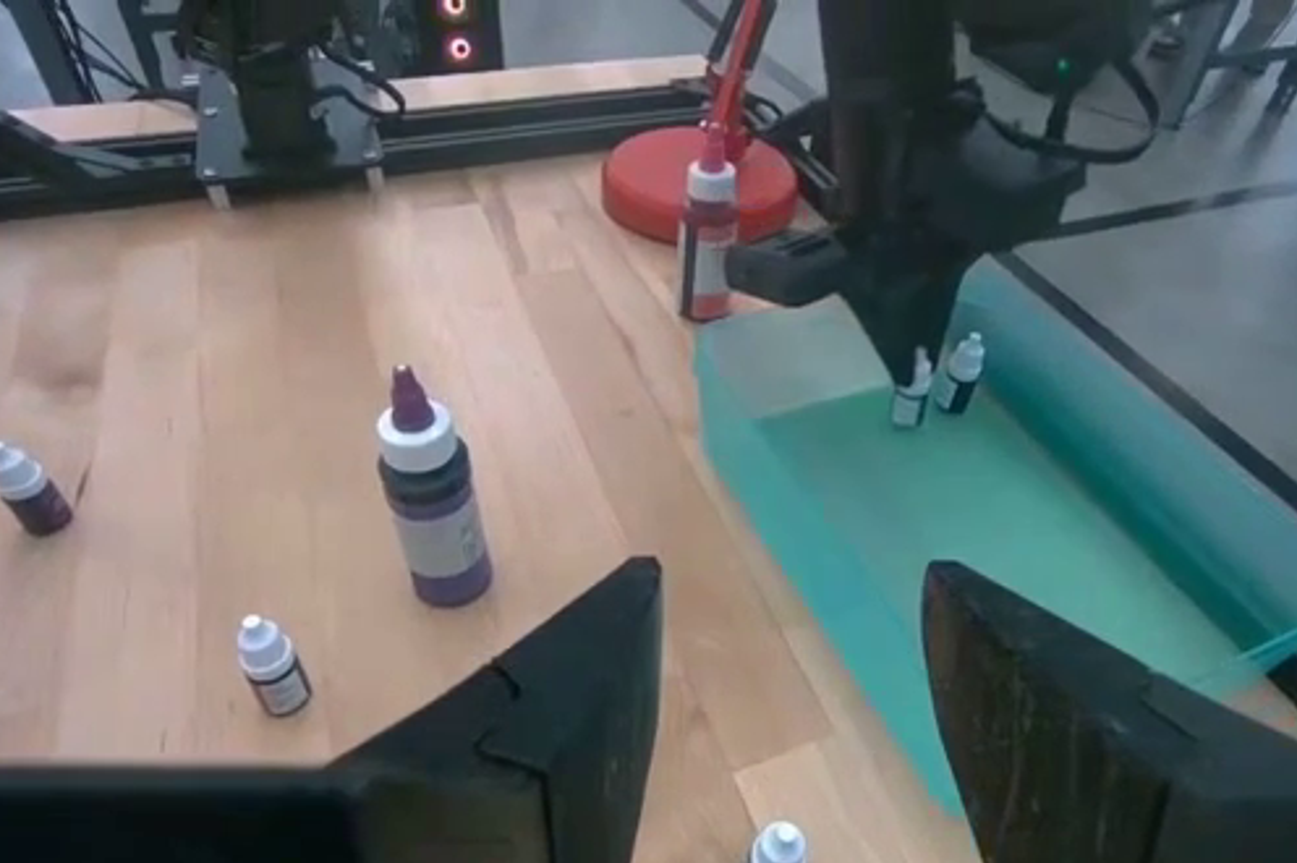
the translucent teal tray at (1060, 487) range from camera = 451 mm.
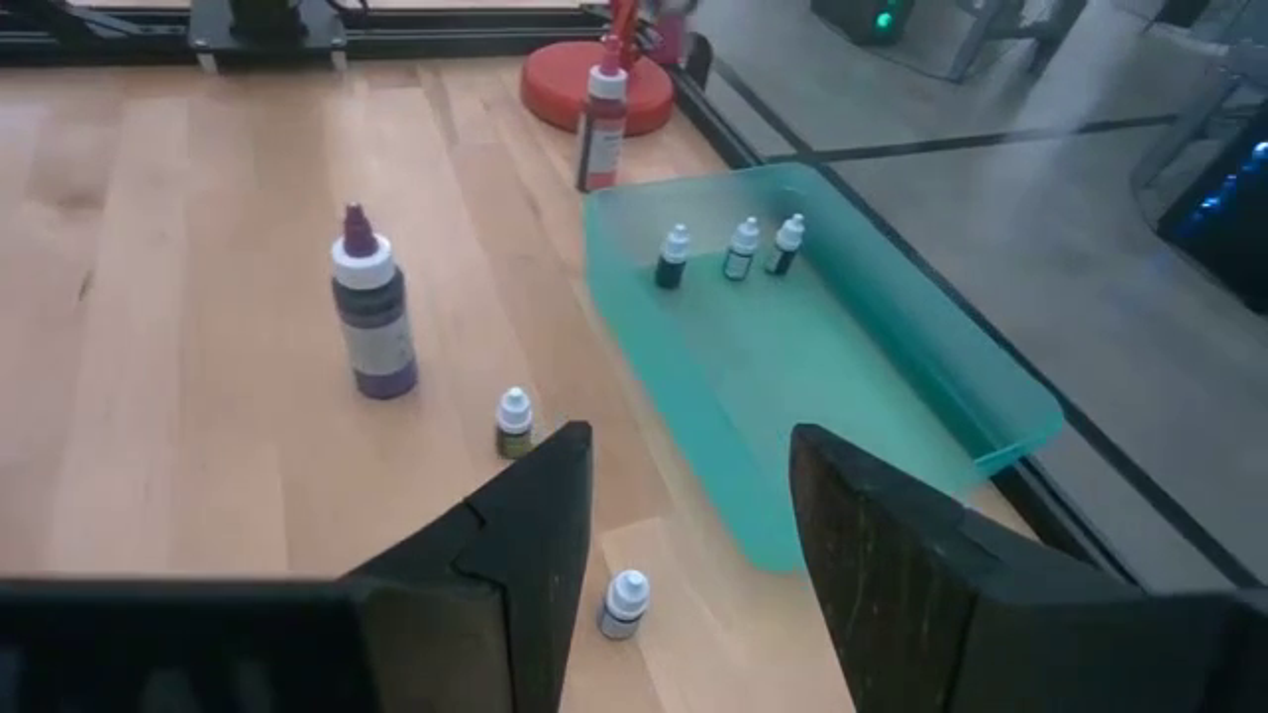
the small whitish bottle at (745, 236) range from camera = 451 mm.
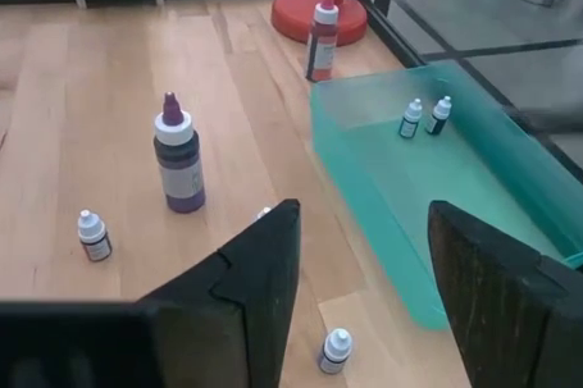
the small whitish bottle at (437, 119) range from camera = 478 mm.
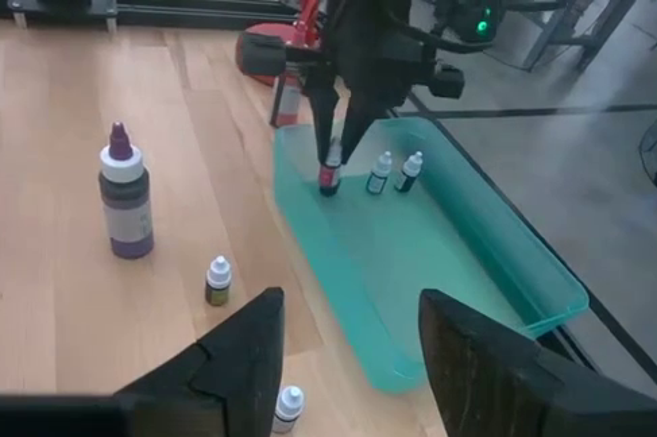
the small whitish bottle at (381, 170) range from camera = 457 mm.
